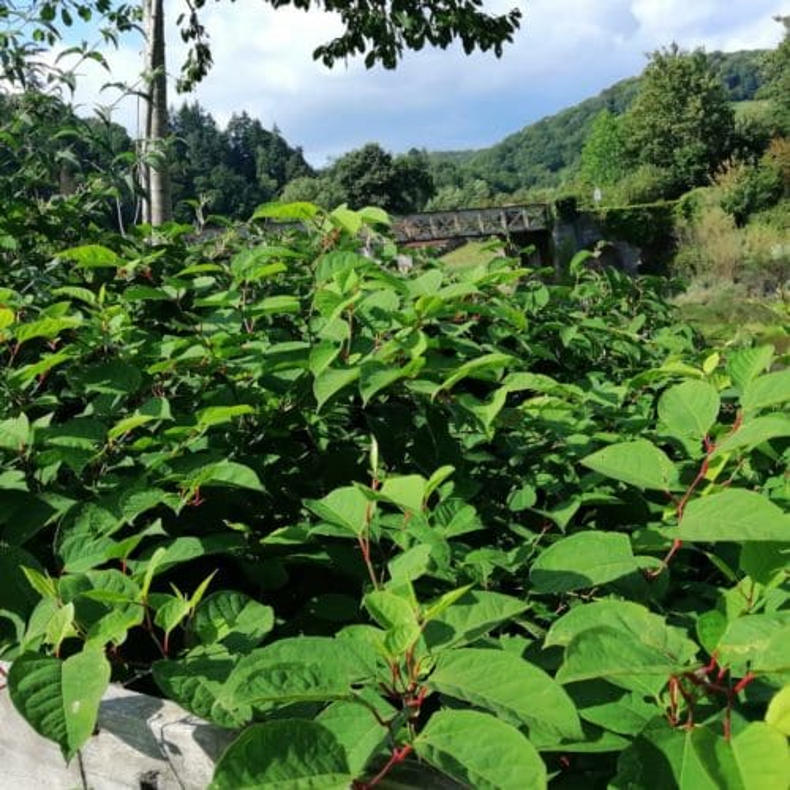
The surface at (776,533): less than 200 centimetres from camera?
yep
the camera and the green leaf near (507,689) more than 50 centimetres apart?
yep
How much distance separates the camera from the surface at (629,291)? Answer in a sentence.
From where the picture was taken, the surface at (629,291) is about 106 centimetres away.
depth of the surface at (346,2)
Answer in a sentence.
Along the camera's viewing axis, the surface at (346,2) is 120 centimetres out.
Could you tell me how far apart the green leaf near (507,689) and the surface at (346,2) really are? Answer in a sentence.
The distance of the green leaf near (507,689) from the surface at (346,2) is about 66 centimetres.
How far away does the surface at (293,410) sit from the point where this was shot? Answer in a sentence.
From the lens, the surface at (293,410) is about 98 centimetres away.
